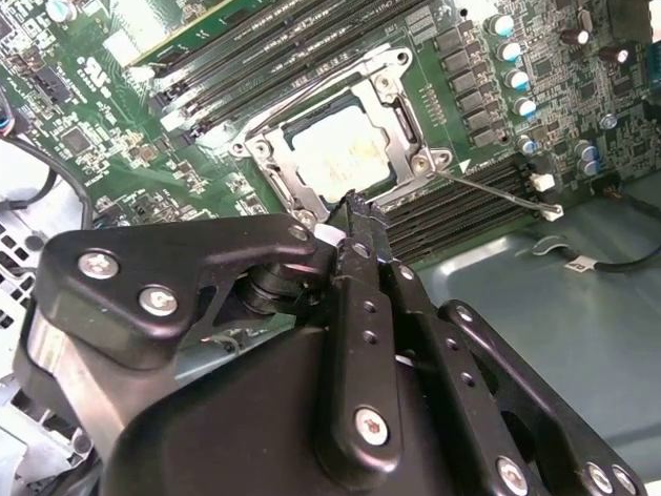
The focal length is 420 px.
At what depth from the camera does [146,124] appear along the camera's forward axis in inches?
8.41

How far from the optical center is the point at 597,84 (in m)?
0.202

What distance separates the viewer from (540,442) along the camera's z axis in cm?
8.9

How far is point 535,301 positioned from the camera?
0.683 ft

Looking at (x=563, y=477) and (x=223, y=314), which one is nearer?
(x=563, y=477)

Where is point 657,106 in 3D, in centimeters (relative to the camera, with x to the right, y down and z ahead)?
(15.8, -6.8, 20.0)

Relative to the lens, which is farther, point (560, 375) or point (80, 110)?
point (80, 110)

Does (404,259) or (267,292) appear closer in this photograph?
(267,292)

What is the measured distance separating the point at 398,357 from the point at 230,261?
0.142ft

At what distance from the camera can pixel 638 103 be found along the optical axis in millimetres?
207

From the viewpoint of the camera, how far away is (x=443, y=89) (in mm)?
204

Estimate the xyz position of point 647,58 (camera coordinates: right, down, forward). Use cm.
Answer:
(15.0, -8.9, 19.4)

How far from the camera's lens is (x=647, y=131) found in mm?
215

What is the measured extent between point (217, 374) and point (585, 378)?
15.9 centimetres

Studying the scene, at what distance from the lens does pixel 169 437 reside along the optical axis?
5.3cm

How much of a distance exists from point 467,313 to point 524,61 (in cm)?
14.4

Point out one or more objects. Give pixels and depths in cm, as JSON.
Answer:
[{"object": "cpu cover", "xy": [398, 115], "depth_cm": 20.5}]

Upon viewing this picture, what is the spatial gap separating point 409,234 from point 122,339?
200mm
